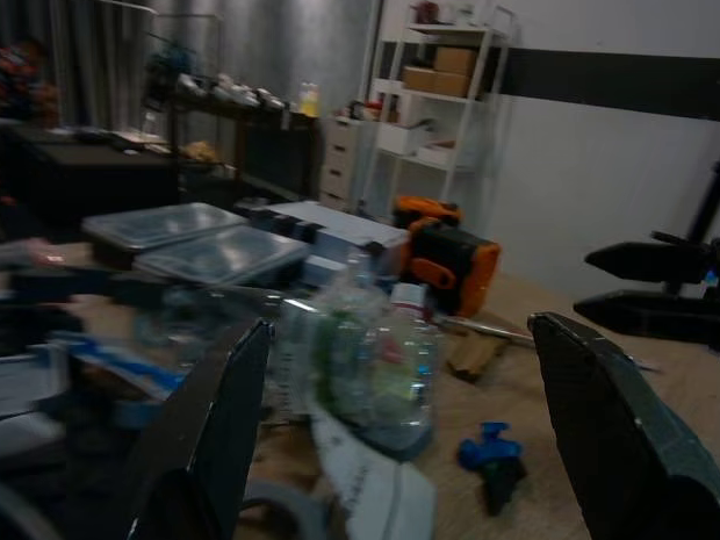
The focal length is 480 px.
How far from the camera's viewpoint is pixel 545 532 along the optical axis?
24.8 cm

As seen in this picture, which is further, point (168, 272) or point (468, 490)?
point (168, 272)

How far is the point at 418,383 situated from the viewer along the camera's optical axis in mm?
286

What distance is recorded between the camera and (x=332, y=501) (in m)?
0.234

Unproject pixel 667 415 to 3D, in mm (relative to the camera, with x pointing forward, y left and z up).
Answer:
(73, -49, -23)

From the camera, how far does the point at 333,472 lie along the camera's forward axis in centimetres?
22.8

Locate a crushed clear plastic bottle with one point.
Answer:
[381,371]

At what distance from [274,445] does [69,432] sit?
11.3cm

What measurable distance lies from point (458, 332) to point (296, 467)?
0.772 ft

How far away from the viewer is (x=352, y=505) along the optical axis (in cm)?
21.8

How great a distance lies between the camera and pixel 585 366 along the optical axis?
0.083 m

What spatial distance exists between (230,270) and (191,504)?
1.234ft

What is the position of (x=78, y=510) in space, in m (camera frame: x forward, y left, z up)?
(0.195, 0.116, -0.099)

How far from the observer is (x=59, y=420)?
223mm

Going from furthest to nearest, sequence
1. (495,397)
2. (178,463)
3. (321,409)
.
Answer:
1. (495,397)
2. (321,409)
3. (178,463)

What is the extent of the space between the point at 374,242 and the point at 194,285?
0.227 m

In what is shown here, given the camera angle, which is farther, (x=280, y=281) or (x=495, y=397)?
(x=280, y=281)

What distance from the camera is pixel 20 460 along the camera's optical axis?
202 millimetres
